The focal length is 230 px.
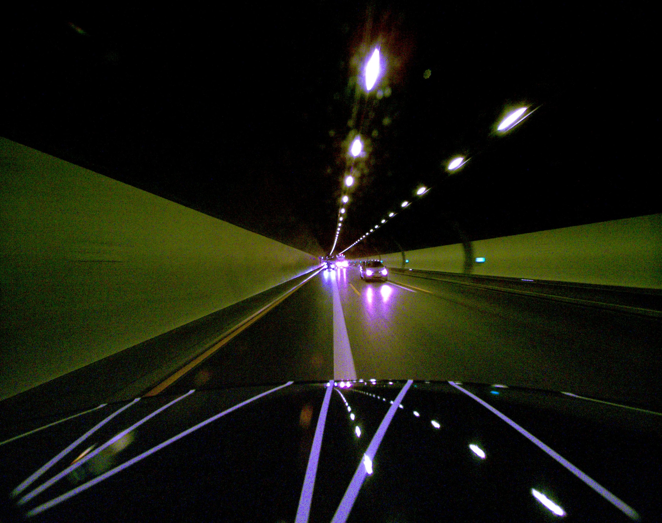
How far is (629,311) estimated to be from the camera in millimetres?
5736

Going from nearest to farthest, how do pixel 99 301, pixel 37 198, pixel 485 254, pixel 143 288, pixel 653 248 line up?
pixel 37 198
pixel 99 301
pixel 143 288
pixel 653 248
pixel 485 254

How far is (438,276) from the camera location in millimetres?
16245

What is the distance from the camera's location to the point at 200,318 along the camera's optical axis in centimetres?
638

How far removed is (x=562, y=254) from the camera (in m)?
13.1

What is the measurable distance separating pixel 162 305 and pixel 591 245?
58.9ft

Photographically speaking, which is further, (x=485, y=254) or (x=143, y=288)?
(x=485, y=254)

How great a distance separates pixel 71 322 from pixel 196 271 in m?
3.33

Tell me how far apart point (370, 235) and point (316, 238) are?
21.3 metres

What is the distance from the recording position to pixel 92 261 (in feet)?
12.6

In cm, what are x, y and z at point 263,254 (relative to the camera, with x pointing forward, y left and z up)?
(1330, 391, 52)

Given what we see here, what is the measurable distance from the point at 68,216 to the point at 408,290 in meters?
11.7

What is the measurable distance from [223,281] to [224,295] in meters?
0.57

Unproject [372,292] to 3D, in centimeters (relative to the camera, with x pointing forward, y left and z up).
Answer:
(1168, -203, -143)

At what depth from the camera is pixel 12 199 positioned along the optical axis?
9.36 ft

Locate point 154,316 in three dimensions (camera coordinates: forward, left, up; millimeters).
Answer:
(4938, 3774, -1105)

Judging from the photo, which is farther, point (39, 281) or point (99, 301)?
point (99, 301)

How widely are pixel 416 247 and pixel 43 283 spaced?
3566cm

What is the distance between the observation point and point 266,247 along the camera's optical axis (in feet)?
44.2

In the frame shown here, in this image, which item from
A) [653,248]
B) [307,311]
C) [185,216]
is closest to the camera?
[185,216]

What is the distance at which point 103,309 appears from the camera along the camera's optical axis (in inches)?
155

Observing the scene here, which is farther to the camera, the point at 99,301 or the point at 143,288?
the point at 143,288

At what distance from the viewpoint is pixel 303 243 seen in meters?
27.2
